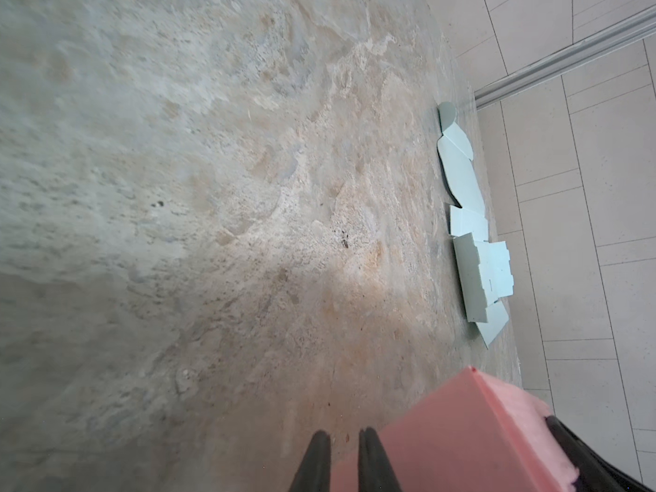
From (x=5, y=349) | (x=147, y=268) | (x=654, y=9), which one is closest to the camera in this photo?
(x=5, y=349)

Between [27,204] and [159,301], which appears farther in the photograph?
[159,301]

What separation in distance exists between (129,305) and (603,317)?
0.807 metres

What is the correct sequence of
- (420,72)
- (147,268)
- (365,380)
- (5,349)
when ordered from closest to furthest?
1. (5,349)
2. (147,268)
3. (365,380)
4. (420,72)

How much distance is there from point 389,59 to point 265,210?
0.256 meters

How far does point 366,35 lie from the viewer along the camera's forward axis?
296 mm

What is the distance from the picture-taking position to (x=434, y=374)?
0.917ft

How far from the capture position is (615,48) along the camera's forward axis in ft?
2.064

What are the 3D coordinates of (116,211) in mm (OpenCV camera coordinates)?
(-69, -10, 107)

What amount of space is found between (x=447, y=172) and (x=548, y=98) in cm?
48.9

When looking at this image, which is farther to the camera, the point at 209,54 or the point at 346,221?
the point at 346,221

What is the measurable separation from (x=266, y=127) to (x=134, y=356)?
11.7 centimetres

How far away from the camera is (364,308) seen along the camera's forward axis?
20.8 centimetres

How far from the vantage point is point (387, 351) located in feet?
0.725

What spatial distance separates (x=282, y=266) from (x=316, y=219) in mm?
40

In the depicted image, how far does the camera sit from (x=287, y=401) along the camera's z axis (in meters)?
0.144

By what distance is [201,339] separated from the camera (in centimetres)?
11.9

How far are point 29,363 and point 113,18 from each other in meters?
0.109

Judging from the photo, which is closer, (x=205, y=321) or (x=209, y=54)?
(x=205, y=321)

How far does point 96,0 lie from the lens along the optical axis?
0.384 ft

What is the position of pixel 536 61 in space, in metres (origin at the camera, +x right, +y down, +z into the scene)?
(0.463, -0.378, 0.692)

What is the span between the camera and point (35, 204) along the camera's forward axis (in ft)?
0.302

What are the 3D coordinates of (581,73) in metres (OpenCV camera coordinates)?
(0.545, -0.342, 0.663)
